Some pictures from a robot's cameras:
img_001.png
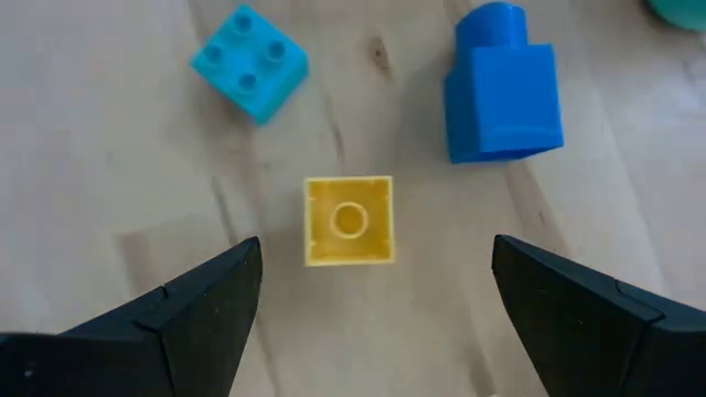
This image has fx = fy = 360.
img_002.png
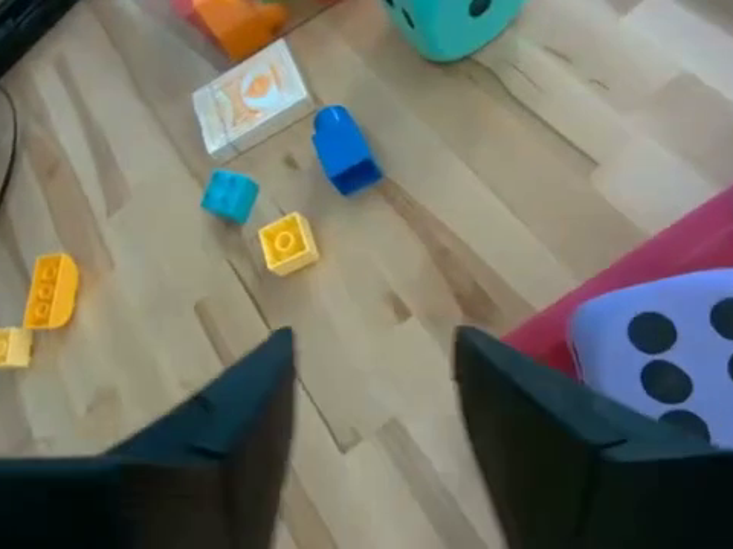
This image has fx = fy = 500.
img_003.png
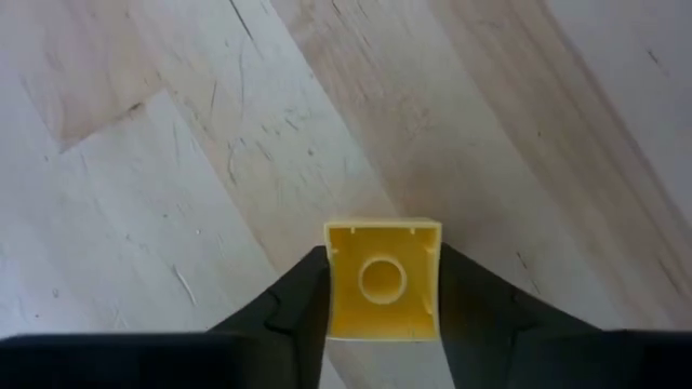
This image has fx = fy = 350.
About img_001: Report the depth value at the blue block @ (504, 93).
127 millimeters

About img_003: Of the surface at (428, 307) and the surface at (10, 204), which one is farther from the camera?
the surface at (10, 204)

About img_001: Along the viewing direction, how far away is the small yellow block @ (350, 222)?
133 millimeters

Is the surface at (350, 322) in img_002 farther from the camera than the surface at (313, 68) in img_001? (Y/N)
Y

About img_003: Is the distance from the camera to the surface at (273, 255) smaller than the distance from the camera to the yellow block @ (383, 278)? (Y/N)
N

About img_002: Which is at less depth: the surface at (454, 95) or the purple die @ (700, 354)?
the purple die @ (700, 354)

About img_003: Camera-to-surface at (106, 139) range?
121 millimeters

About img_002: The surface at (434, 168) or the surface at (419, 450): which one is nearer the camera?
the surface at (419, 450)

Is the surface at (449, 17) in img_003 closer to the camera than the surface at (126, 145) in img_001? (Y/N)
Y

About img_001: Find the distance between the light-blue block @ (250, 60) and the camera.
137 millimeters

